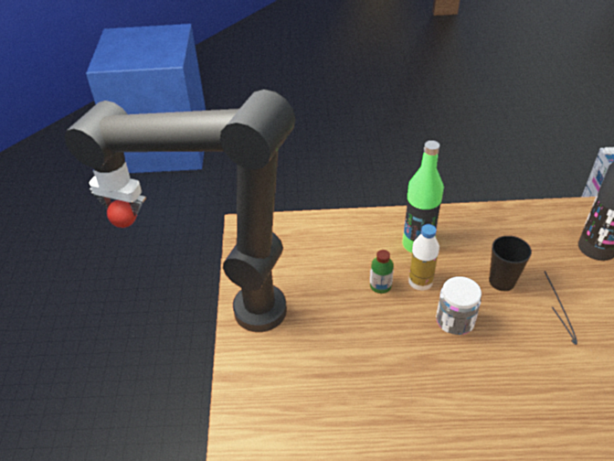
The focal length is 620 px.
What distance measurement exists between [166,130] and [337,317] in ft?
1.885

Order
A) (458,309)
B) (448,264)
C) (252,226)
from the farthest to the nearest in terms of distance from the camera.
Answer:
(448,264) > (458,309) > (252,226)

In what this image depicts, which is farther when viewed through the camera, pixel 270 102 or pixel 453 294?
pixel 453 294

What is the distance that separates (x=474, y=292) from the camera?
1.295 m

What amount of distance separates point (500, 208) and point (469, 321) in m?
0.429

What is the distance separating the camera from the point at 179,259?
243.2cm

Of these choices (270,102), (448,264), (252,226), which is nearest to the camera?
(270,102)

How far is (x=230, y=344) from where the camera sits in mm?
1342

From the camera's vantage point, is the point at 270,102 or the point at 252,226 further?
the point at 252,226

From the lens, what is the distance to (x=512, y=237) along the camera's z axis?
4.588 feet

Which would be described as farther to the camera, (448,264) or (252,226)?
(448,264)

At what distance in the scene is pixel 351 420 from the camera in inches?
47.68

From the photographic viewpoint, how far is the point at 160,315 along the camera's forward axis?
7.345ft

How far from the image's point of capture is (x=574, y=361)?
4.245ft

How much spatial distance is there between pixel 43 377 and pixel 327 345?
3.976ft

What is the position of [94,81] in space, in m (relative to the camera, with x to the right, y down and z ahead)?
(-0.860, -0.601, 2.477)

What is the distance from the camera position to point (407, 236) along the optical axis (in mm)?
1498

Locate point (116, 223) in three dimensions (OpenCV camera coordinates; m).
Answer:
(-0.415, -0.015, 1.335)

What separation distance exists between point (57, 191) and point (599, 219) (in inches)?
87.56

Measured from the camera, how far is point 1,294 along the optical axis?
2324 mm

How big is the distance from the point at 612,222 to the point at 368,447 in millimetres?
741

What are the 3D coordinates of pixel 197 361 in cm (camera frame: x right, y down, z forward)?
(-37.1, 44.6, 209.5)

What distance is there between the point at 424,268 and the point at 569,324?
32.8 centimetres
